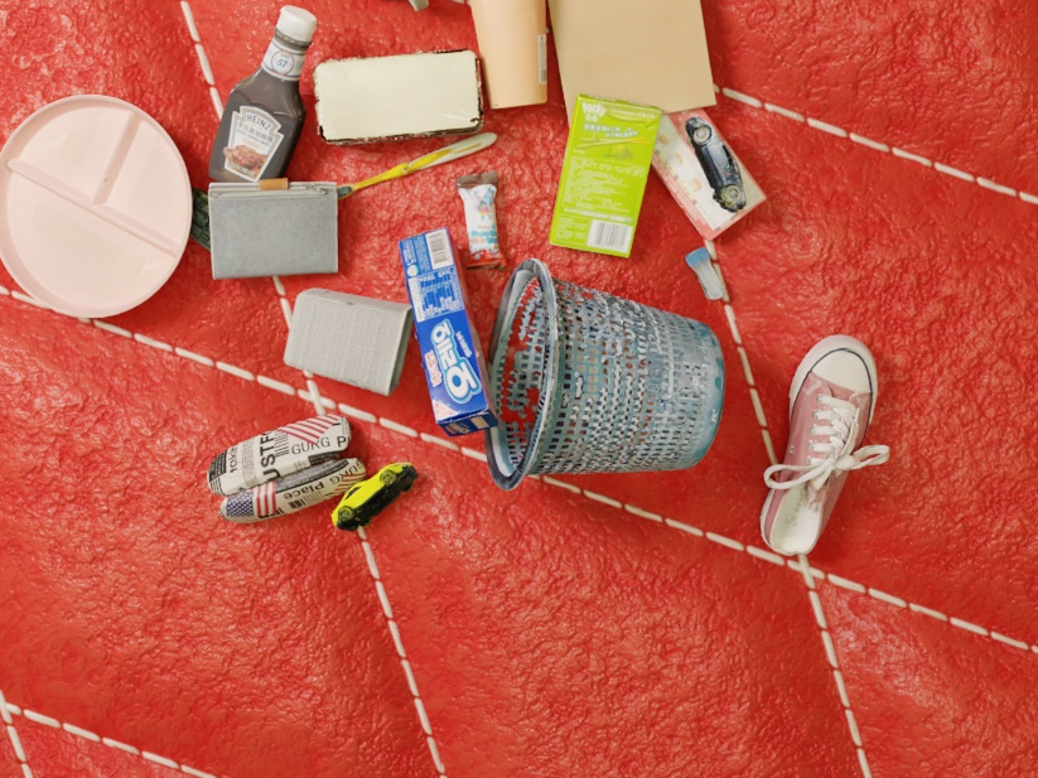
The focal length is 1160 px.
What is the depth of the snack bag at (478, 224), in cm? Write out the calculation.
Endpoints: (476, 173), (483, 266)
Physical size ≈ 9.7 cm
Size in pixels = √((483 - 476)² + (266 - 173)²) = 93 px
Distance = focal length · physical size / size in pixels = 1160 · 9.7 / 93 = 121.0 cm
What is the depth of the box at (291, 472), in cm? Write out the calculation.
Endpoints: (209, 487), (350, 436)
Physical size ≈ 16.0 cm
Size in pixels = √((350 - 209)² + (487 - 436)²) = 150 px
Distance = focal length · physical size / size in pixels = 1160 · 16.0 / 150 = 123.7 cm
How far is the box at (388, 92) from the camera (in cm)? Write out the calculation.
Endpoints: (315, 106), (483, 93)
Physical size ≈ 17.0 cm
Size in pixels = √((483 - 315)² + (106 - 93)²) = 169 px
Distance = focal length · physical size / size in pixels = 1160 · 17.0 / 169 = 116.7 cm
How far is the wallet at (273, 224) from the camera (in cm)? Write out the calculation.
Endpoints: (210, 228), (338, 228)
Physical size ≈ 13.1 cm
Size in pixels = 338 - 210 = 128 px
Distance = focal length · physical size / size in pixels = 1160 · 13.1 / 128 = 118.7 cm
